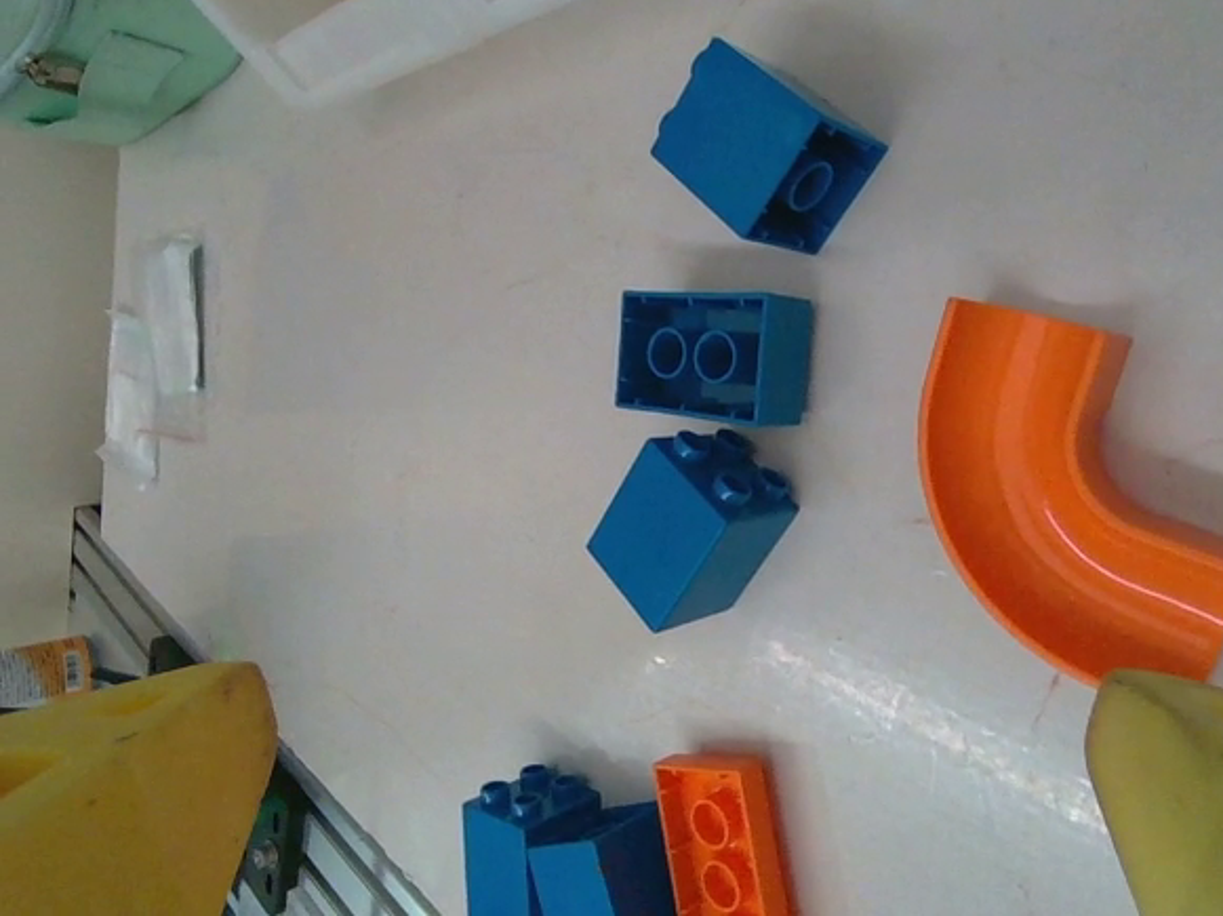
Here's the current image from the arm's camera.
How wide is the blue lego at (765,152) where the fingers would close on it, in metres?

0.032

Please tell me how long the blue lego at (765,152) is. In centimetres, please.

4.8

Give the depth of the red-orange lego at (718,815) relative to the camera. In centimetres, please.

22.5

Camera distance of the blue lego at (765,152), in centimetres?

18.3

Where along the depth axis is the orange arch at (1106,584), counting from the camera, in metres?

0.158

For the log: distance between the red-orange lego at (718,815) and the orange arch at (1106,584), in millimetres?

124

